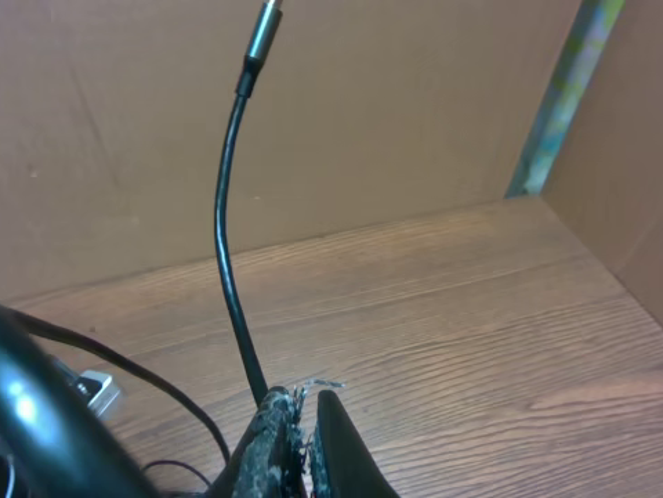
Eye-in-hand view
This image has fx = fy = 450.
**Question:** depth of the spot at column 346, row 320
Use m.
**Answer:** 0.686

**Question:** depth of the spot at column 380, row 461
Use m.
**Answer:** 0.545

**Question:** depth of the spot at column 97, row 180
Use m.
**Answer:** 0.613

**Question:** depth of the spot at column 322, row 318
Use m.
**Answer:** 0.688

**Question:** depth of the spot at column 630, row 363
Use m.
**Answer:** 0.633

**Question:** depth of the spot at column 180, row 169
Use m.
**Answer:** 0.639

